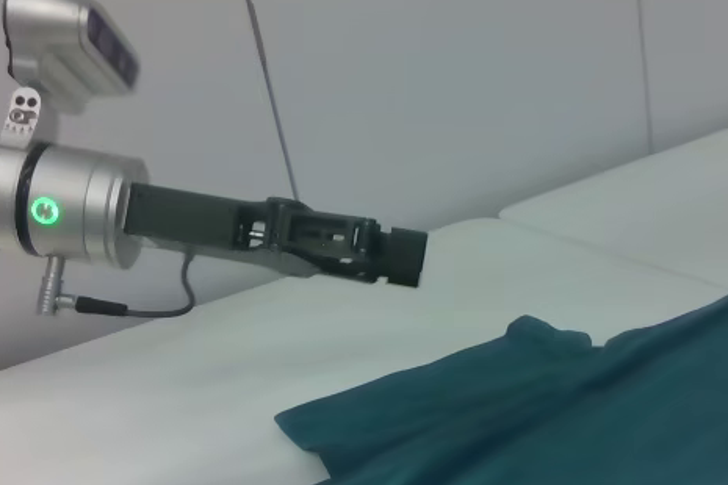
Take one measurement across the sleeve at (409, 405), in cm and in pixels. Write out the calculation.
True span: about 19.4 cm
Opposite edges: (302, 448), (586, 336)
Apparent span = sqrt((586 - 302)^2 + (448 - 336)^2) = 305 px
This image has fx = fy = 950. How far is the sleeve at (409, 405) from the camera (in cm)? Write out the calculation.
Distance from the camera = focal length * true span / apparent span = 950 * 19.4 / 305 = 60.4 cm
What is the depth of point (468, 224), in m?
0.912
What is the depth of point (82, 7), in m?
0.418
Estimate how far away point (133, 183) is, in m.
0.427
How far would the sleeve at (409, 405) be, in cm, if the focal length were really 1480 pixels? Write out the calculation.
Distance from the camera = focal length * true span / apparent span = 1480 * 19.4 / 305 = 94.1 cm
